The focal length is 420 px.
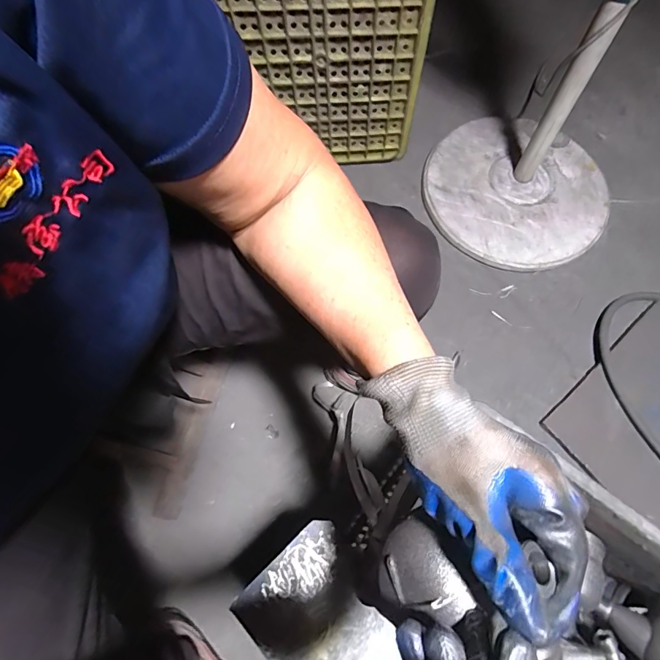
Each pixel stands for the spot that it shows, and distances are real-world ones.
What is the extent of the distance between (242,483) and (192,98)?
61.7 cm

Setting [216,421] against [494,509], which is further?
[216,421]

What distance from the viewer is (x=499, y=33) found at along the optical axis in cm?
107.8

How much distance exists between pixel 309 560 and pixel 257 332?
8.98 inches

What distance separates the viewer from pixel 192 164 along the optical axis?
233 millimetres

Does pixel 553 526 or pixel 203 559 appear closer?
pixel 553 526

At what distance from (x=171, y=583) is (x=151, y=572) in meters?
0.035

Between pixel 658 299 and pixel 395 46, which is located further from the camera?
pixel 658 299

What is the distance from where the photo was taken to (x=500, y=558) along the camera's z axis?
18.7 cm

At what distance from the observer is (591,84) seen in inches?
37.06

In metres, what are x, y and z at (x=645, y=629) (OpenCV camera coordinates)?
(0.371, 0.353, 0.464)

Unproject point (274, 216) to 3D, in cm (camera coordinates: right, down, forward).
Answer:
(-3.7, -7.7, 28.9)

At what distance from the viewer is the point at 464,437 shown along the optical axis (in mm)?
213

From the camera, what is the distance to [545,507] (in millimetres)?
199

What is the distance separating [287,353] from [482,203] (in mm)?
497

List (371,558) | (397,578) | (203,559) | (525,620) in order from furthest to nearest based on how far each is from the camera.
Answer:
(203,559) > (371,558) > (397,578) > (525,620)

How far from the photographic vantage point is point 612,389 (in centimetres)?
70.1

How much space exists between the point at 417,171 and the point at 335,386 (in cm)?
64.5

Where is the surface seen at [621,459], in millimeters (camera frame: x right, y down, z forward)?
(492, 218, 669)

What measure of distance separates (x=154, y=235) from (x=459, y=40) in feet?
3.996

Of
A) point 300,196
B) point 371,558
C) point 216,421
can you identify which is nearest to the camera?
point 300,196

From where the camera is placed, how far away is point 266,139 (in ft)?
0.819

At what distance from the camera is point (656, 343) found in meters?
0.726
